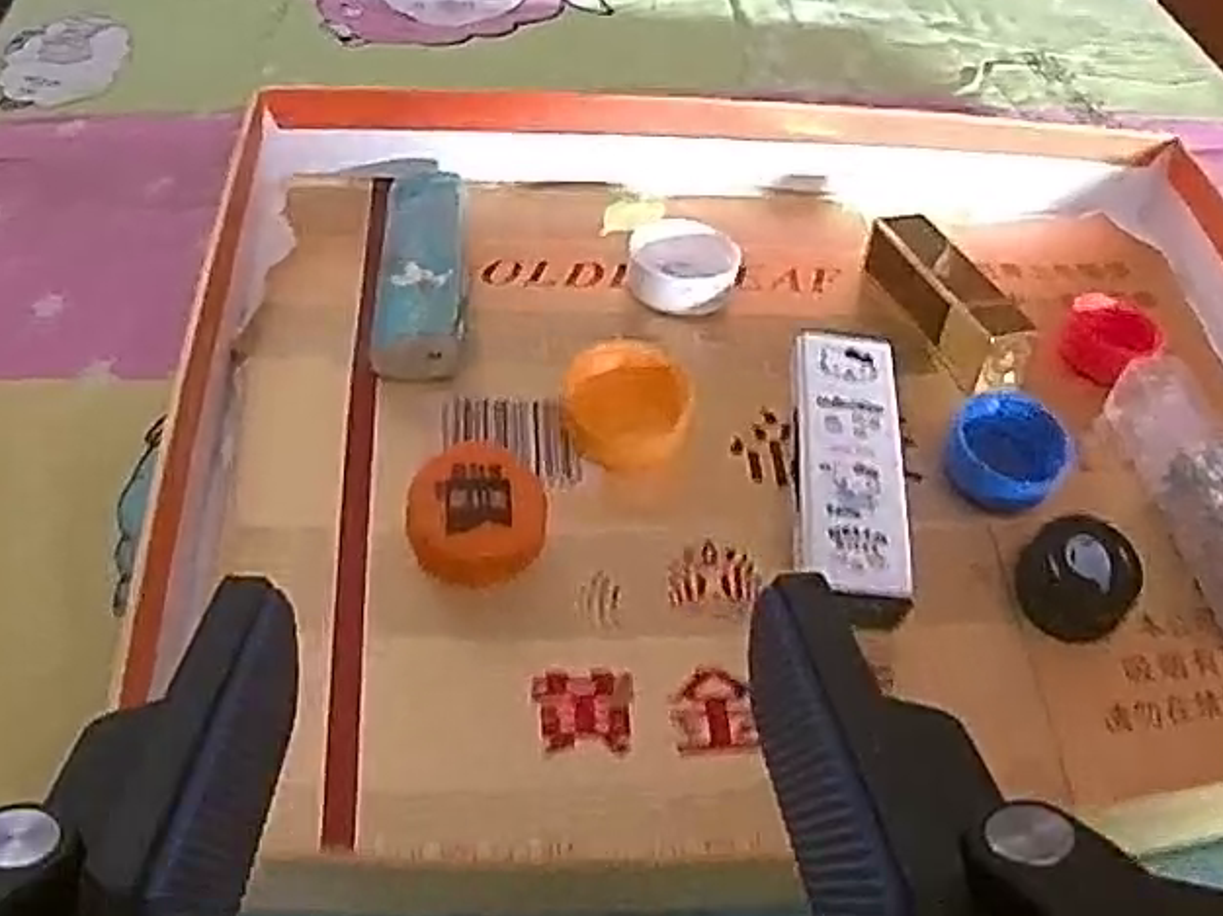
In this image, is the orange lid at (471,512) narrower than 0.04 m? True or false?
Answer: True
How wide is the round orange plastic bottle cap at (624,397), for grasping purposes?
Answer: Somewhere near 0.030 m.
